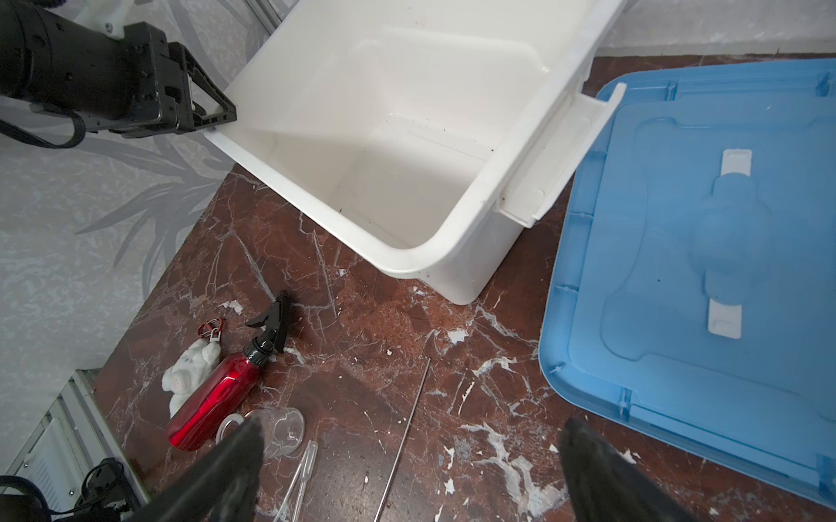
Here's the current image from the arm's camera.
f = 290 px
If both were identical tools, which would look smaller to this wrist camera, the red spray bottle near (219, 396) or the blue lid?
the red spray bottle

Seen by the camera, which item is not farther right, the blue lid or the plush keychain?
the plush keychain

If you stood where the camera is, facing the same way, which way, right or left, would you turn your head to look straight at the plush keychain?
left

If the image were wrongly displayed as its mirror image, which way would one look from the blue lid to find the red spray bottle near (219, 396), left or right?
right

